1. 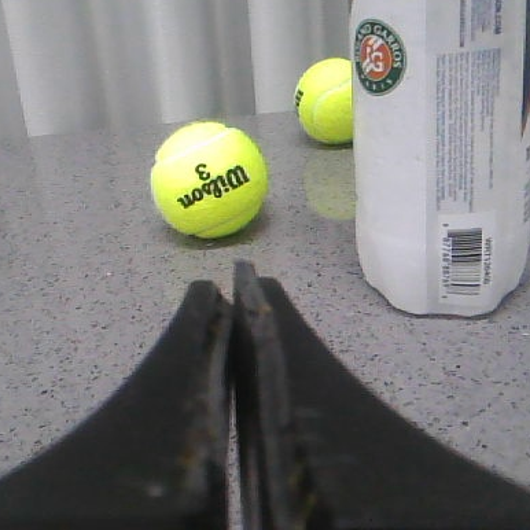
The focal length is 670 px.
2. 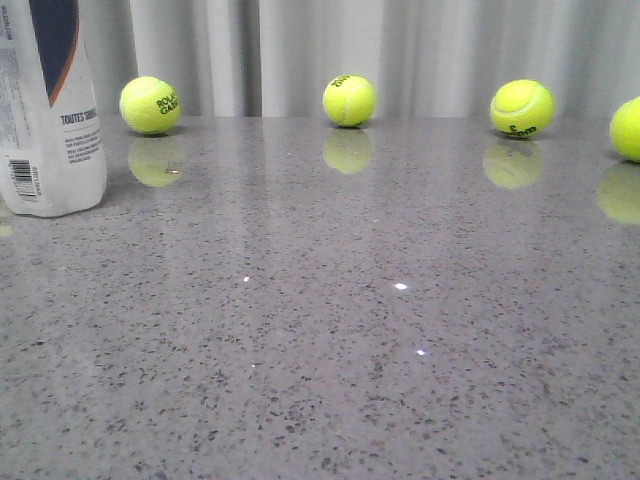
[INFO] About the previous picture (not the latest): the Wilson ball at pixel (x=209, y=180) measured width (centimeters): 6.7
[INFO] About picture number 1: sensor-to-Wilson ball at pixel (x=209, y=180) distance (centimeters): 36.7
